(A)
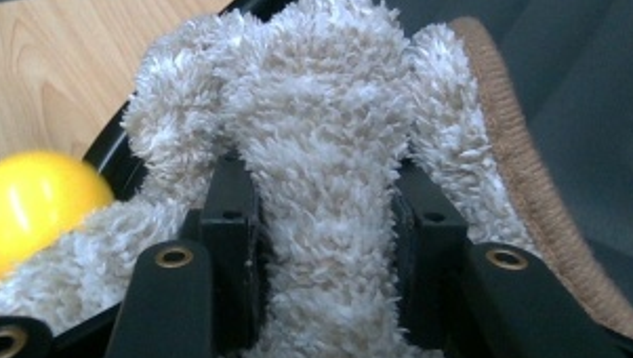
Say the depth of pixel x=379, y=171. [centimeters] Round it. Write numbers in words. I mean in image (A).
Nine centimetres.
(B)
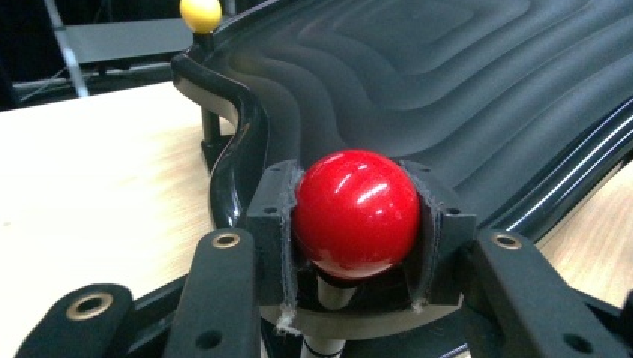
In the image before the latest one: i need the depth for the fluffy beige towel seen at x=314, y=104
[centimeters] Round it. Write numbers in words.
Nine centimetres.
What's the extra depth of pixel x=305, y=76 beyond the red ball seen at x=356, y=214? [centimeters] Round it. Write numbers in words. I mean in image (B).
Fourteen centimetres.
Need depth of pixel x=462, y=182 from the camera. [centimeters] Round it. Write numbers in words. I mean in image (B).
Fourteen centimetres.
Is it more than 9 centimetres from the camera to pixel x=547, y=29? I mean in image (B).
Yep.
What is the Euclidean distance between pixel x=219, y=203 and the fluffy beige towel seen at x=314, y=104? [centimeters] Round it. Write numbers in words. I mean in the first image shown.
Three centimetres.
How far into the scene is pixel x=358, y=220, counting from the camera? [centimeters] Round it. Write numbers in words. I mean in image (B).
Eight centimetres.
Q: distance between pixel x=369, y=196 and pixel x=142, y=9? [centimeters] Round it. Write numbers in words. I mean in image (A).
Thirty-two centimetres.
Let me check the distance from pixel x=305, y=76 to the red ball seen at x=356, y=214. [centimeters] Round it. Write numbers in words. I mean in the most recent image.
Sixteen centimetres.
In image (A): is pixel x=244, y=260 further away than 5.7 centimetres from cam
Yep.
